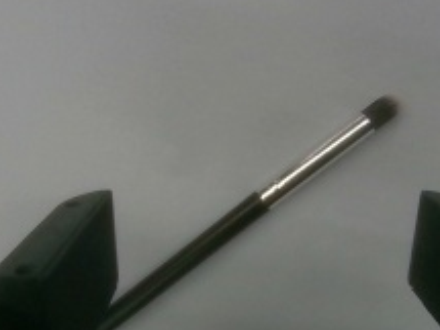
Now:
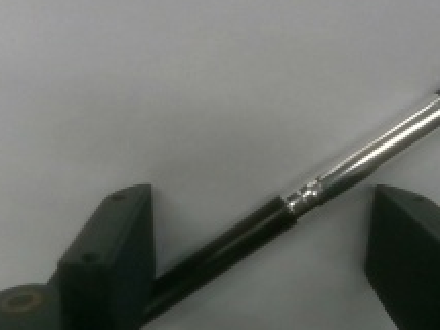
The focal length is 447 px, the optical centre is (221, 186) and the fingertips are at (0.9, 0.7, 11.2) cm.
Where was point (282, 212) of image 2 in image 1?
[257, 203]
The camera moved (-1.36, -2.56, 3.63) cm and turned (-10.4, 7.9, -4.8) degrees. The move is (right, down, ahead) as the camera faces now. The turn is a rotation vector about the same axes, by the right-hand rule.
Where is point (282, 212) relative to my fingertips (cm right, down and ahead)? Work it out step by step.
Match in image 1: (257, 203)
Lens distortion: small
Corrected for the turn = (257, 203) rotated by (10.4, -7.9, 4.8) degrees = (197, 122)
Disparity in y = 122 - 212 = -90 px
Pixels from centre = 122 - 186 = -64 px
Depth = (focal length * move down - pixels from centre * move ahead) / disparity = (447 * (-2.56) - (-64) * 3.63) / (-90) = (-1144.32 - (-232.32)) / (-90) = -912 / (-90) = 10.1 cm
Right of the camera = (x - centre x) * depth / focal length = (282 - 221) * 10.1 / 447 = 1.4 cm
Down from the camera = (y - centre y) * depth / focal length = (212 - 186) * 10.1 / 447 = 0.6 cm
From the fingertips = (right, down, depth) - fingertips = (1.4, 0.6, 10.1) - (0.9, 0.7, 11.2) = (0.5, -0.1, -1.1) cm
Between the fingers? yes
